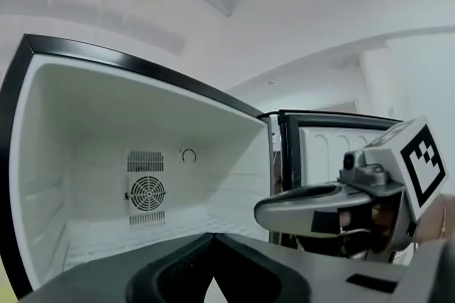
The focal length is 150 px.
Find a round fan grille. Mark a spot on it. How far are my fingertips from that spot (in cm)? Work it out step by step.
Where the fingertips would meet: pixel (222, 227), depth: about 11.0 cm
Round fan grille: pixel (149, 195), depth: about 34.5 cm
Ahead = object depth - fingertip depth = 34.5 - 11.0 = 23.5 cm
Right of the fingertips: about -16.1 cm
Down from the fingertips: about 3.6 cm
Total distance = sqrt(ahead^2 + right^2 + down^2) = sqrt(23.5^2 + (-16.1)^2 + 3.6^2) = 28.7 cm
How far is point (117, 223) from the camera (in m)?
0.289
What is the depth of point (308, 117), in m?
0.283
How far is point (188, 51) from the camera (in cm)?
291.7
